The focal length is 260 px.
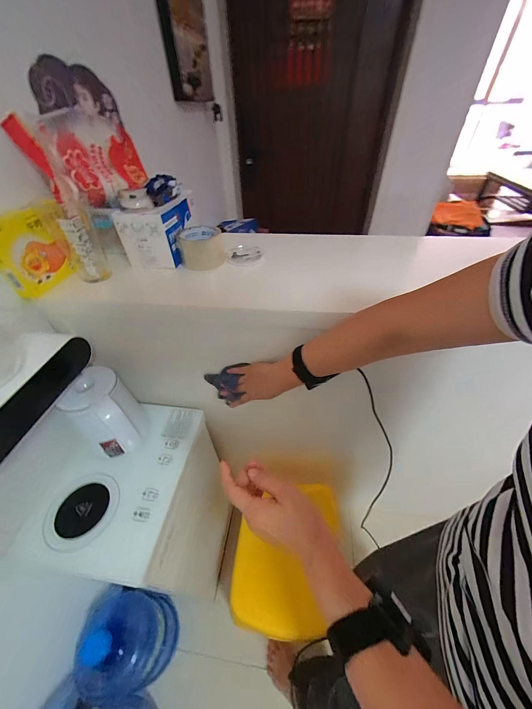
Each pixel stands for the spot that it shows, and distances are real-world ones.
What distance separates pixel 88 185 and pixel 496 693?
86.1cm

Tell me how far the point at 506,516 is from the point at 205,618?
983mm

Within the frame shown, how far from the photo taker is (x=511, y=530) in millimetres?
239

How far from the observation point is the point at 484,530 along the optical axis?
259mm

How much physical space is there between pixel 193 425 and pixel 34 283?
0.41 metres

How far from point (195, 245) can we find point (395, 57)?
4.399ft

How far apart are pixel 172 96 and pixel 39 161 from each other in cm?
103.9

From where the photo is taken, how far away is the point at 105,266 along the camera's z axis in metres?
0.53

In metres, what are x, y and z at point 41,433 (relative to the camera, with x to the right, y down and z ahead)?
(-0.394, 0.139, 0.458)

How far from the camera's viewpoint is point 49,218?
46.2 centimetres

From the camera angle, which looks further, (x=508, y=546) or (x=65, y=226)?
(x=65, y=226)

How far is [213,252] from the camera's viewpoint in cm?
54.5

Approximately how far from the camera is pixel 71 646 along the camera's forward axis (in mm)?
1133

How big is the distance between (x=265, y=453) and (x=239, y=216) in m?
1.91

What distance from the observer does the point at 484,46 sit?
120.8 centimetres

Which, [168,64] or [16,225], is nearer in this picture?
[16,225]

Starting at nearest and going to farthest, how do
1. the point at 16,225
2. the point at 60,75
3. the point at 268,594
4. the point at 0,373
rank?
the point at 0,373 < the point at 16,225 < the point at 60,75 < the point at 268,594

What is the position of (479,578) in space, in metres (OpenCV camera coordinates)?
(0.210, 0.221, 0.257)

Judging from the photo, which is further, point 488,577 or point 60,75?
point 60,75

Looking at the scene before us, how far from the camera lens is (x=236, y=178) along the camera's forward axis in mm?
1776

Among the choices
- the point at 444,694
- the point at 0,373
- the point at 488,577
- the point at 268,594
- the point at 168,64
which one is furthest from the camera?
the point at 168,64

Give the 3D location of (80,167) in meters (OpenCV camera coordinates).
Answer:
(-0.352, -0.356, 0.494)

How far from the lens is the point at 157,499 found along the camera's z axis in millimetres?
493
